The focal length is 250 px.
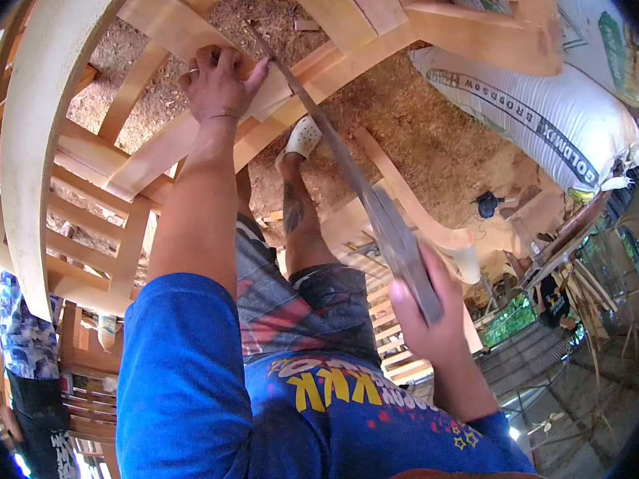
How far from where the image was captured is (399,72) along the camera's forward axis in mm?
734

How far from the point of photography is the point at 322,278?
56.8 centimetres

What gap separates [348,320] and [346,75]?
0.487 metres

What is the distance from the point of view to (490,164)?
1281 millimetres

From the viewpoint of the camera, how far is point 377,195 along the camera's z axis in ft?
0.709

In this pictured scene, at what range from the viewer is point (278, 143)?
89.5cm

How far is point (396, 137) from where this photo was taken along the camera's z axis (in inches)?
38.80

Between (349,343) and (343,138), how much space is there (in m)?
0.771

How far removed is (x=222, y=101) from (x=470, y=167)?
146.4cm

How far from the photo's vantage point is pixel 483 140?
3.591ft

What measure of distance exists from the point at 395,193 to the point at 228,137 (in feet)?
1.827

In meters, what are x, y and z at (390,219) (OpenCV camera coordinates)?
(0.063, -0.018, 0.211)

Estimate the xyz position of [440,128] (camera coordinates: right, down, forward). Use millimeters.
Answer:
(579, -529, 983)

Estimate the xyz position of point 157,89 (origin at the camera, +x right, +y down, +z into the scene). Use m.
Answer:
(-0.531, -0.487, 0.555)

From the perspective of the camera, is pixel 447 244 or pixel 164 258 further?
pixel 447 244

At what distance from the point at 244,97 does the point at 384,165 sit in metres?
0.562

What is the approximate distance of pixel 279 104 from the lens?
15.24 inches

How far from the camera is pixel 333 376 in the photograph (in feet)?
0.754

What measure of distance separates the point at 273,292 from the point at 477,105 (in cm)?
86.2
